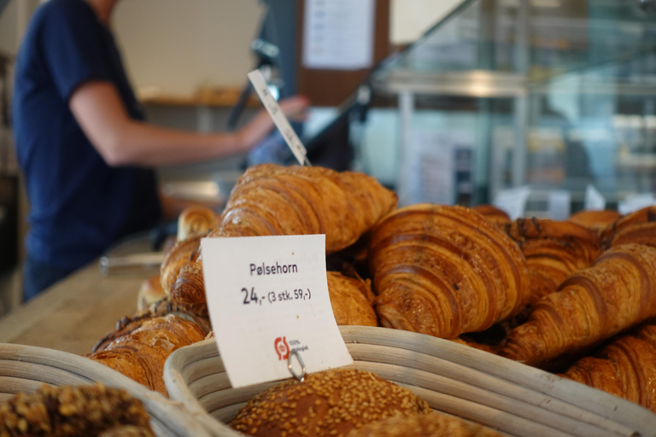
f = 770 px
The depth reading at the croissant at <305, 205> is 0.582 m.
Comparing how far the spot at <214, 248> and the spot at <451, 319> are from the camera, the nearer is the spot at <214, 248>.
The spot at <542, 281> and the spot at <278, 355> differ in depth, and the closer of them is the spot at <278, 355>.
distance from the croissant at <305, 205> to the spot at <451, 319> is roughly 0.137 m
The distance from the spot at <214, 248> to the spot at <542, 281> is 0.297 m.
